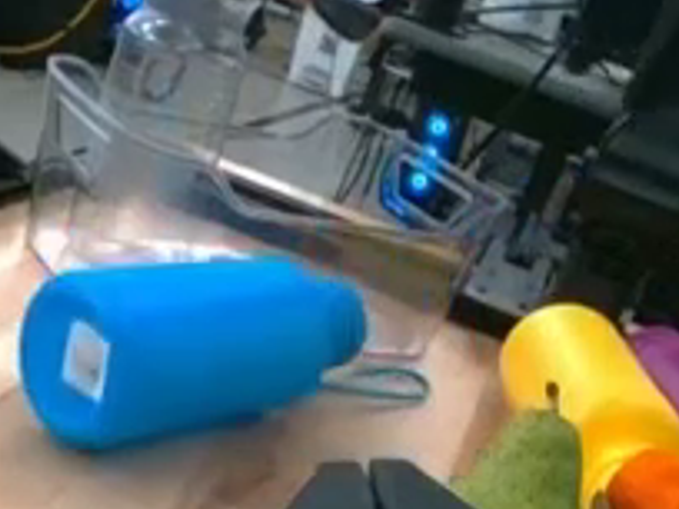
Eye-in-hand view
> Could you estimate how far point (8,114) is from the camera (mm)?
3676mm
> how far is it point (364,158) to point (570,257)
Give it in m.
0.202m
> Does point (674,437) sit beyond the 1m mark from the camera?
no
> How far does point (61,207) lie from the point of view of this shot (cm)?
57.0cm
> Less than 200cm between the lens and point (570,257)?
yes
